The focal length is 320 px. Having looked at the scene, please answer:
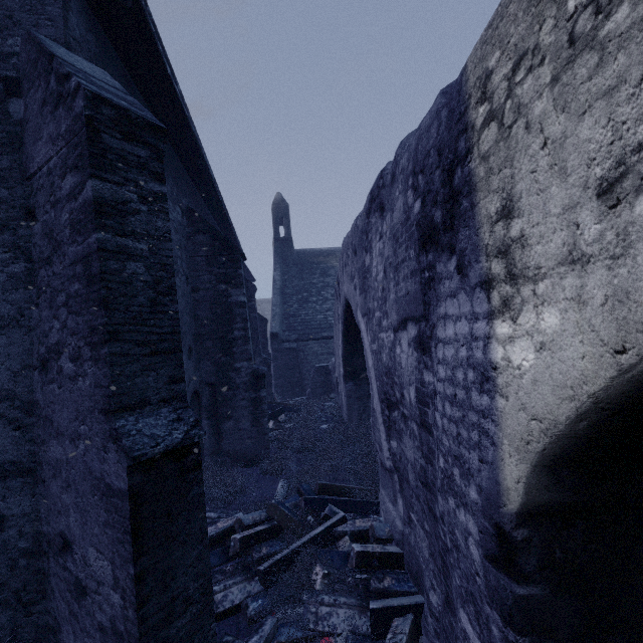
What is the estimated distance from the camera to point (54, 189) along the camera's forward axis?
2.94 metres

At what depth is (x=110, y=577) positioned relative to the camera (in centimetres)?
244

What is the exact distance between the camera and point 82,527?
8.74 ft

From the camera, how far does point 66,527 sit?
9.26ft

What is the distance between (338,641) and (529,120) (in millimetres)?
4069

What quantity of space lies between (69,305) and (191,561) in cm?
239

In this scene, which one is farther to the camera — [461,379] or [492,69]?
[461,379]

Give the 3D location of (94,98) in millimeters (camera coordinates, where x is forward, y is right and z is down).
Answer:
(2547, -1795, -1763)

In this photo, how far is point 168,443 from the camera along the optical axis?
8.16 ft

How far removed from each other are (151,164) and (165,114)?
3887 millimetres

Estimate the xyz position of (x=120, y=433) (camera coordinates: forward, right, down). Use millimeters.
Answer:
(2371, -1486, 826)

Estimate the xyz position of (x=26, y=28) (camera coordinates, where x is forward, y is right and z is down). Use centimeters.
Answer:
(339, -311, -309)

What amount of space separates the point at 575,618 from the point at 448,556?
91 cm

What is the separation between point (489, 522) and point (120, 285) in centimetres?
294

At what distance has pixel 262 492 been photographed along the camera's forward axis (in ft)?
20.3

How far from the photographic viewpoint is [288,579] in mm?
3553

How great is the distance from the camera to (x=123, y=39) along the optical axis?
173 inches

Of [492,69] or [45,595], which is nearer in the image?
[492,69]

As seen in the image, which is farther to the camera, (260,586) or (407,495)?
(260,586)

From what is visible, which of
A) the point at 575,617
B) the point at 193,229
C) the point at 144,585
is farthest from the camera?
the point at 193,229

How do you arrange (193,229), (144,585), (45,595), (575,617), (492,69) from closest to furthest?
(492,69)
(575,617)
(144,585)
(45,595)
(193,229)

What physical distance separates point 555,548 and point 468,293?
1219 millimetres

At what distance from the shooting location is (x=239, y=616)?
3441 millimetres
